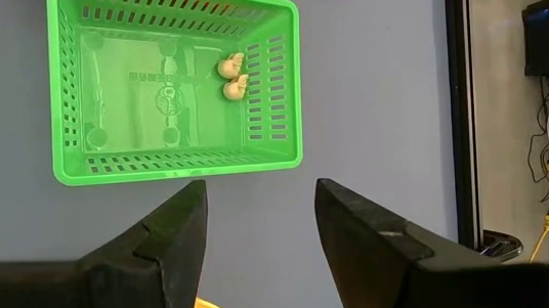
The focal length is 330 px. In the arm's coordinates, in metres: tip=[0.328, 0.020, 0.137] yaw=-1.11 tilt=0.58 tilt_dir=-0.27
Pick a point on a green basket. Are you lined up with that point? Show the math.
Green basket: pixel (171, 83)
Spot straight below the gripper: (161, 181)
Offset right in the image ≈ 0.005 m
Offset up in the image ≈ 0.071 m
Image right, in the arm's axes = (cos(yaw), sin(yaw)) = (cos(-1.11), sin(-1.11)) = (0.445, -0.896)
Image up, in the arm's axes = (-sin(yaw), cos(yaw)) = (0.896, 0.445)
Move = offset right * image right + offset up * image up = 0.005 * (0.445, -0.896) + 0.071 * (0.896, 0.445) = (0.066, 0.027) m
Target = tip + move = (0.328, 0.020) + (0.066, 0.027) = (0.394, 0.047) m
Distance to move = sqrt(0.066^2 + 0.027^2) = 0.071 m
Lined up (within 0.02 m)? 0.071 >= 0.02, so no
